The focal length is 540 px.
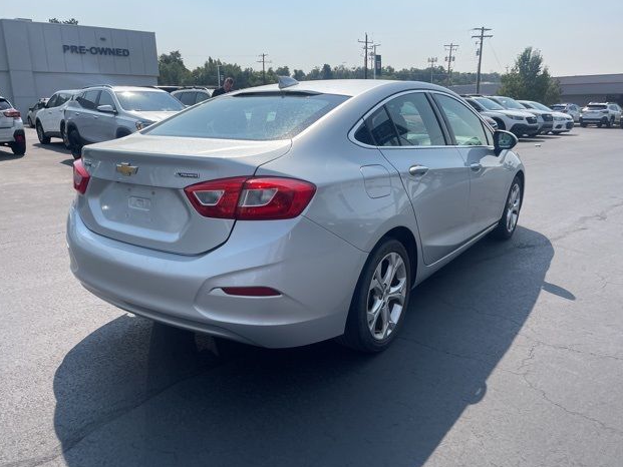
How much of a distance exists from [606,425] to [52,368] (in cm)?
317

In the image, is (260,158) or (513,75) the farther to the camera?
(513,75)

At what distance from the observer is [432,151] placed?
4.04m

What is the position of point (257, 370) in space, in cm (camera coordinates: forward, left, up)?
(331, 33, -85)

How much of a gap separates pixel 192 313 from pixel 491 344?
83.3 inches

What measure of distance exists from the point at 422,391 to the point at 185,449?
4.48ft

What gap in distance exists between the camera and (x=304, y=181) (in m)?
2.77

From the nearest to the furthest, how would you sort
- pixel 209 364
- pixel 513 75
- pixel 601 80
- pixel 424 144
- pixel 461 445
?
1. pixel 461 445
2. pixel 209 364
3. pixel 424 144
4. pixel 513 75
5. pixel 601 80

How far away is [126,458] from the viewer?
2509 millimetres

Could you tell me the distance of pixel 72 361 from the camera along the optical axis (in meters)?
3.38

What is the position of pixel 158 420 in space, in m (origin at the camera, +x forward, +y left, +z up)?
(2.79, 0.80, -0.97)

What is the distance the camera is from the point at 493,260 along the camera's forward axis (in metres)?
5.50

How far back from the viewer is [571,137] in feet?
82.9

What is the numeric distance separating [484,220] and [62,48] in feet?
137

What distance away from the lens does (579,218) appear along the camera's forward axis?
744cm

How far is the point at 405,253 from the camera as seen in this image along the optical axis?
362 centimetres

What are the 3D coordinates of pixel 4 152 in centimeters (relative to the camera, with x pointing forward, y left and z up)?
(1522, 873, 230)

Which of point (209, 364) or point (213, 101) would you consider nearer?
point (209, 364)

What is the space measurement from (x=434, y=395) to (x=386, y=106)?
6.33 feet

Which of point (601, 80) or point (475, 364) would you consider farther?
point (601, 80)

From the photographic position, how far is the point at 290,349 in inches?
141

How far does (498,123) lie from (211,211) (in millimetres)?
21074

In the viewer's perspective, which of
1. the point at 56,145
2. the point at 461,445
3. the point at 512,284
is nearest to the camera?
the point at 461,445
